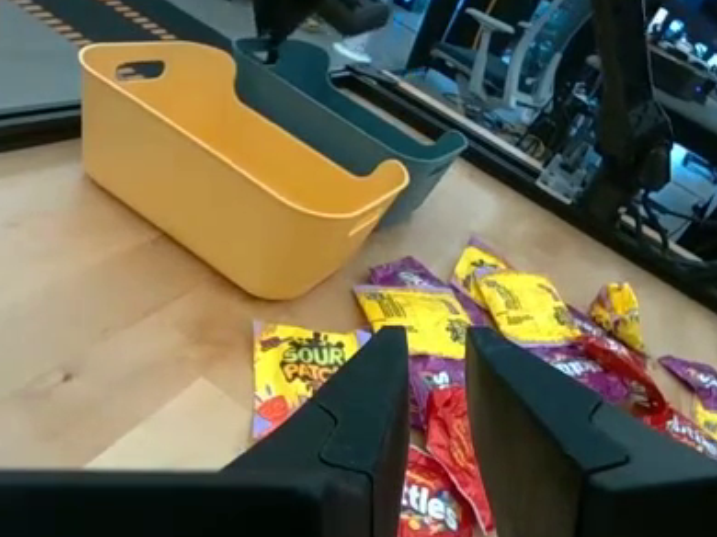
If a photographer sorted just the red packet at pixel (449, 434) and the yellow packet at pixel (528, 309) into near and far layers, would the yellow packet at pixel (528, 309) go in the foreground or the background?
(A) the foreground (B) the background
B
Suppose a sound pulse were emitted from the camera. Which would it hit sooner, the yellow packet at pixel (528, 309) or the red packet at pixel (449, 434)?
(A) the yellow packet (B) the red packet
B
For the shortest reach from an image edge to the bin at pixel (238, 190), should the arm enter from the right or left edge?
(A) right (B) left
B
Which is nearer to bumping into the bottom border of the picture: the red packet at pixel (449, 434) or the yellow packet at pixel (528, 309)?
(A) the yellow packet (B) the red packet
B
For a grab at the centre of this view, which way should the robot correct to get the yellow packet at pixel (528, 309), right or left?
(A) right (B) left
A
